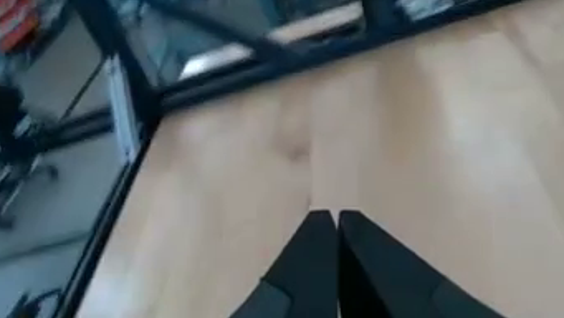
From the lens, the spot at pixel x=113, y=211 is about 0.634m away.
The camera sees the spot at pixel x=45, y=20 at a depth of 3.909m.
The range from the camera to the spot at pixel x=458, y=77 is 0.588m.
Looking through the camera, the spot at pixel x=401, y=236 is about 0.429m away.
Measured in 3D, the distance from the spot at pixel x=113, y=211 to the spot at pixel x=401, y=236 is 0.358m.
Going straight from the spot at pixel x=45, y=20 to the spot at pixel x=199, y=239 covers 3.926m.
